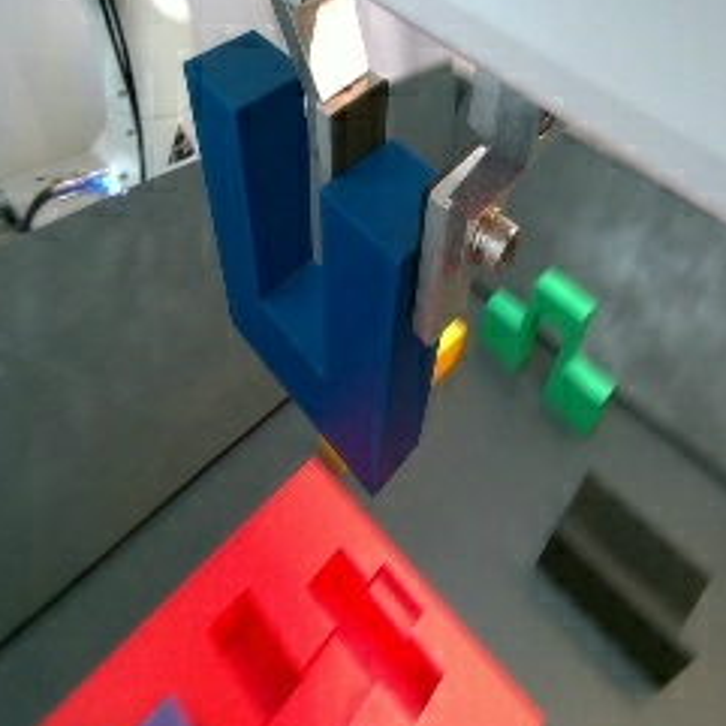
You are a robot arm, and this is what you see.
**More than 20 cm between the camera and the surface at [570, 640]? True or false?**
True

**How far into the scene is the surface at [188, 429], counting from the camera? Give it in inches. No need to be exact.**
18 in

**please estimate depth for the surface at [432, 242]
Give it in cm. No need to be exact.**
12 cm

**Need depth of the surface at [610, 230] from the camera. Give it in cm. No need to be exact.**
60 cm

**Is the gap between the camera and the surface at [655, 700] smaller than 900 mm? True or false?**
True

